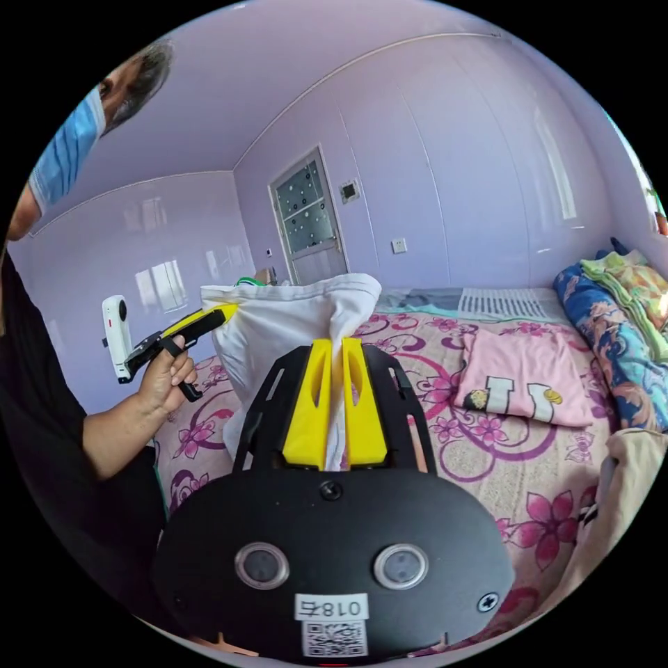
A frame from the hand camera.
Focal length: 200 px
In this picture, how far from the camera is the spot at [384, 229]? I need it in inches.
~52.9 inches.
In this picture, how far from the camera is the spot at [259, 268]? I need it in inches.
~101.8 inches.
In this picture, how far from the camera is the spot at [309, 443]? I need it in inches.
~2.5 inches.
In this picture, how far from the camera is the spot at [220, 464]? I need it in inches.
~12.4 inches.
